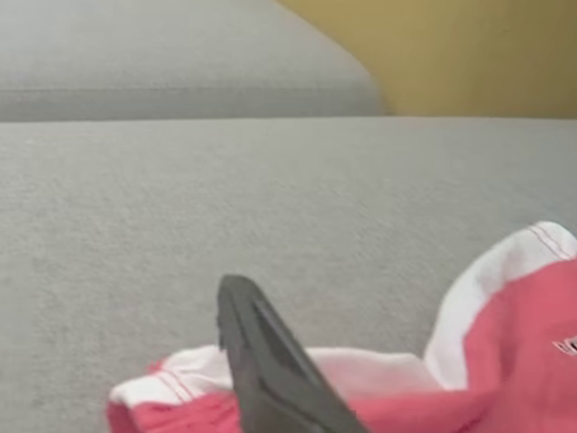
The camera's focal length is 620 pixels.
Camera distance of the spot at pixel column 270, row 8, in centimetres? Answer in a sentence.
The spot at pixel column 270, row 8 sits 91.2 centimeters from the camera.
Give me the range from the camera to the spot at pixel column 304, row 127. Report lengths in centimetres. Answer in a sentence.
The spot at pixel column 304, row 127 sits 49.0 centimeters from the camera.
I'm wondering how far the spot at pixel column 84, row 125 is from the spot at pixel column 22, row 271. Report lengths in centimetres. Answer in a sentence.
Going straight from the spot at pixel column 22, row 271 to the spot at pixel column 84, row 125 covers 20.3 centimeters.
